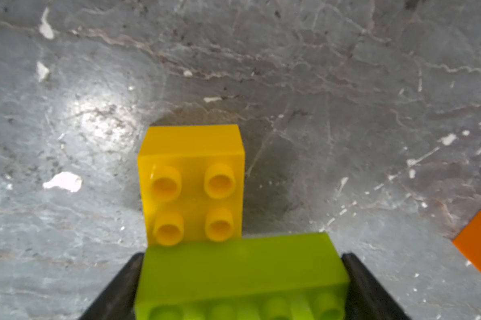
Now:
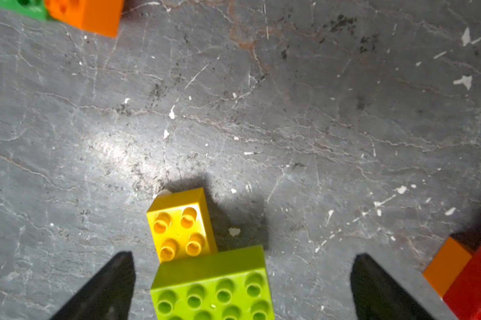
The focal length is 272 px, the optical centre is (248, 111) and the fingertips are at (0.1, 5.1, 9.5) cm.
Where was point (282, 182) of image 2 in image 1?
[272, 143]
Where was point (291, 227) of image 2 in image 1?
[284, 207]
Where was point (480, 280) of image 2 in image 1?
out of view
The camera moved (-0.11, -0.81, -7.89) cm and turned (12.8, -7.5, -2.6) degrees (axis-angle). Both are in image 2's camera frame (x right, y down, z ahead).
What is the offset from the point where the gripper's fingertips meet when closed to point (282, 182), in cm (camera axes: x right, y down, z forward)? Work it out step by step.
Match in image 1: (272, 143)
Lens distortion: small, but non-square pixels can throw off triangulation
Depth ≈ 17.6 cm
Right of the camera ≈ 2.3 cm
Down from the camera ≈ 4.3 cm
From the fingertips = (right, down, depth) - fingertips = (2.3, 4.3, 17.6) - (0.1, 5.1, 9.5) = (2.2, -0.8, 8.1) cm
Would the fingertips close on that exact spot? no
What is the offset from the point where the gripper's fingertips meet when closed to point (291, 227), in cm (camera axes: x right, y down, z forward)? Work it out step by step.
Match in image 1: (284, 207)
Lens distortion: small
With the camera's turn undone = (284, 207) rotated by (-12.8, 7.5, 2.6) degrees = (321, 289)
Disparity in y = 289 - 227 = 62 px
Pixels from centre = 289 - 111 = 178 px
Depth = (focal length × move down - pixels from centre × move ahead) / disparity = (272 × (-0.81) - 178 × (-7.89)) / 62 = (-220.32 - (-1404.42)) / 62 = 1184.1 / 62 = 19.1 cm
Right of the camera ≈ 3.0 cm
Down from the camera ≈ 7.6 cm
From the fingertips = (right, down, depth) - fingertips = (3.0, 7.6, 19.1) - (0.1, 5.1, 9.5) = (2.9, 2.5, 9.6) cm
Would the fingertips close on that exact spot? no
